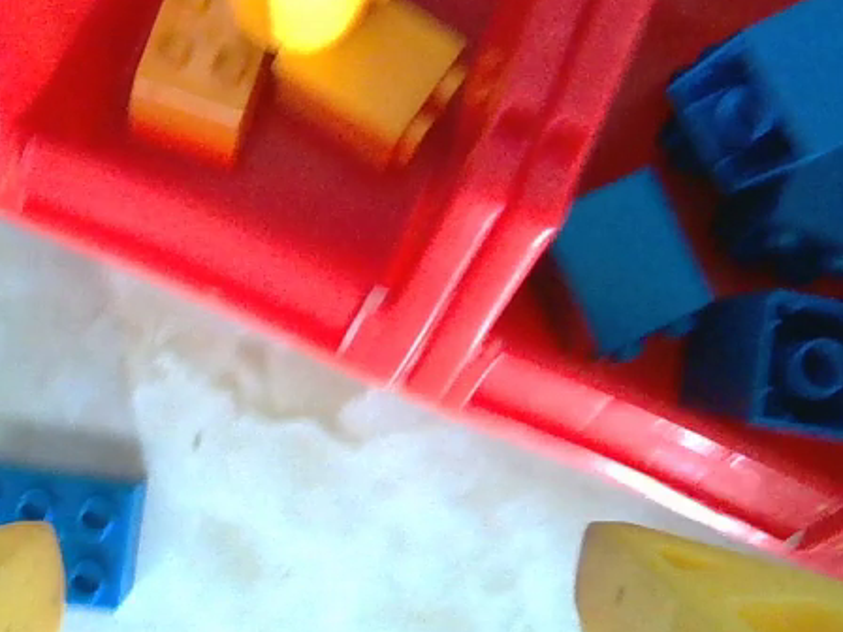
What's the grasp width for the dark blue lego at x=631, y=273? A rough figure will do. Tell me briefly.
I'd put it at 3 cm.
